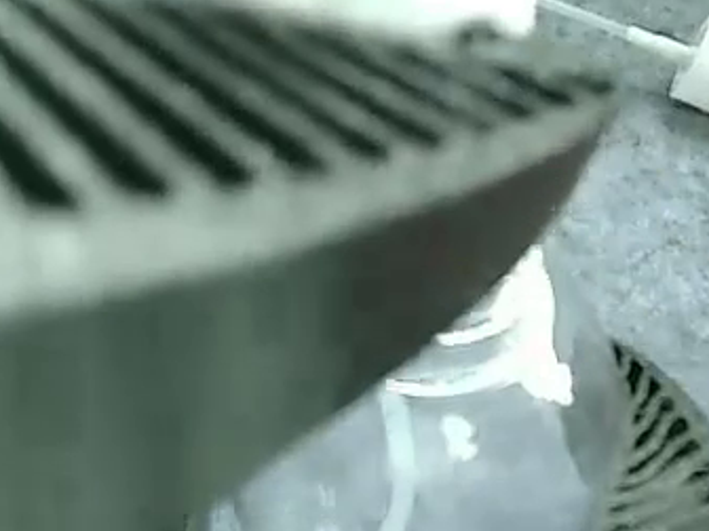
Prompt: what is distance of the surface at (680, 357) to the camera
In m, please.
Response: That's 0.21 metres.

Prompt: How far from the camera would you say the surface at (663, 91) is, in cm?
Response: About 25 centimetres from the camera.

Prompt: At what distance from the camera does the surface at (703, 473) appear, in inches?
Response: Roughly 4 inches from the viewpoint.

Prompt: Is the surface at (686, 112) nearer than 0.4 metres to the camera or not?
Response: Yep.

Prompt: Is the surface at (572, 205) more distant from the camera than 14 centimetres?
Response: Yep.

